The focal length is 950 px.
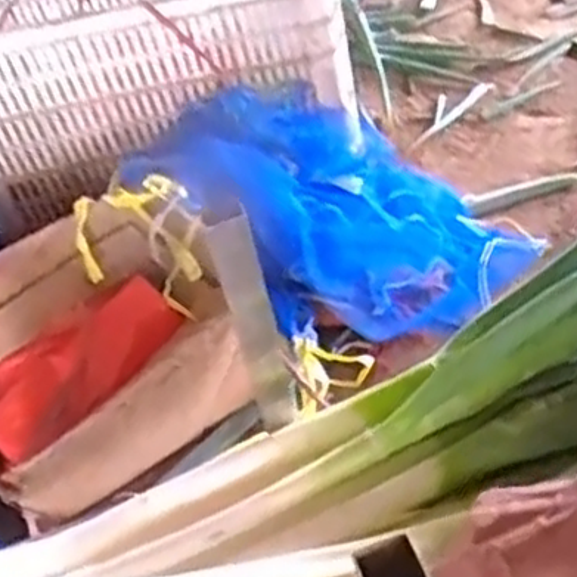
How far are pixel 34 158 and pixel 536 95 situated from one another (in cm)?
81.8

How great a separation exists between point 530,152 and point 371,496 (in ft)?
3.164

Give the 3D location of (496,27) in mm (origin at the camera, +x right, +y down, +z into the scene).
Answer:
(388, -481, 1814)

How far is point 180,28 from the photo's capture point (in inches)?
49.17

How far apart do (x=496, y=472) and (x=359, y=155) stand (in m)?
0.808

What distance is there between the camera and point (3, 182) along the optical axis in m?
1.382

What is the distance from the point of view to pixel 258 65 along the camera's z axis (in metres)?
1.302

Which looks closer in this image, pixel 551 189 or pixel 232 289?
pixel 232 289

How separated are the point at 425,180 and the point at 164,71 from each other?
0.370 metres

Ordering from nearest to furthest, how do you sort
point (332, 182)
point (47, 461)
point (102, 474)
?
point (47, 461) → point (102, 474) → point (332, 182)

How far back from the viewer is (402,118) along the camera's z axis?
1.615m

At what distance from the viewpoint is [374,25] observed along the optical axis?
1857 mm

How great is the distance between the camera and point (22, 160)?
1.368 metres

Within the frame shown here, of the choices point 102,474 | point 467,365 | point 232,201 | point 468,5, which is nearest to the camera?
point 467,365

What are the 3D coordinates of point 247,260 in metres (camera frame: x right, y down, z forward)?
(-0.026, -0.017, 0.625)

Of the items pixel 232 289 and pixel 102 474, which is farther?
pixel 102 474

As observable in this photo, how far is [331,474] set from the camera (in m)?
0.639

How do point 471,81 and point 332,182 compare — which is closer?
point 332,182

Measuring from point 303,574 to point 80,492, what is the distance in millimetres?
447

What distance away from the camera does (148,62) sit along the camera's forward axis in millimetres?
1290

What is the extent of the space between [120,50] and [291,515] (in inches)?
31.89

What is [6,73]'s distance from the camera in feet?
4.245

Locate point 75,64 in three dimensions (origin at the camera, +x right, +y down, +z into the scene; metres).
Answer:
(-0.267, -0.281, 1.293)
